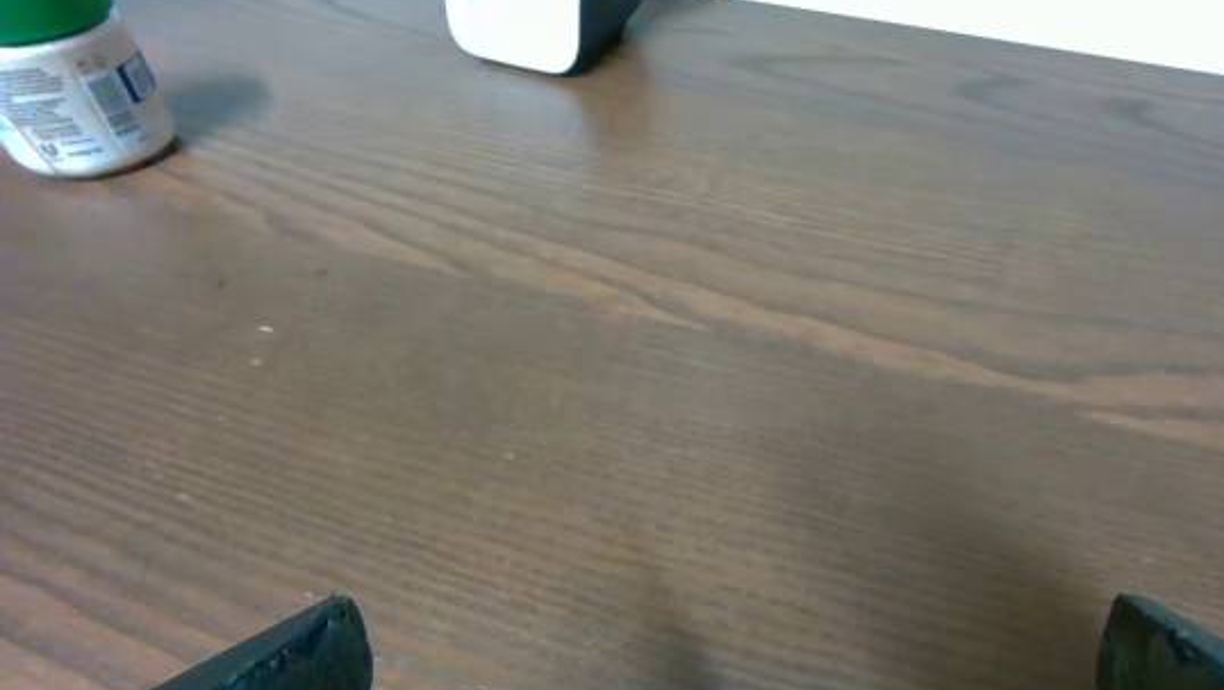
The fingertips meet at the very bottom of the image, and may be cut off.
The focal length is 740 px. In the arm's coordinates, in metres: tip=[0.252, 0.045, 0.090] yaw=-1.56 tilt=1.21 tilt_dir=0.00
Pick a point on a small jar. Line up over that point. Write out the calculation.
Small jar: at (83, 110)
Spot straight below the gripper: below the image
Offset right in the image ≈ -0.289 m
Offset up in the image ≈ 0.280 m
Image right, in the arm's axes = (cos(yaw), sin(yaw)) = (cos(-1.56), sin(-1.56)) = (0.011, -1.000)
Image up, in the arm's axes = (-sin(yaw), cos(yaw)) = (1.000, 0.011)
Move = offset right · image right + offset up · image up = -0.289 · (0.011, -1.000) + 0.280 · (1.000, 0.011) = (0.277, 0.292) m
Target = tip + move = (0.252, 0.045) + (0.277, 0.292) = (0.529, 0.337) m
Distance to move = √(0.277² + 0.292²) = 0.402 m
Lined up to begin with (within 0.02 m)? 0.402 ≥ 0.02, so no
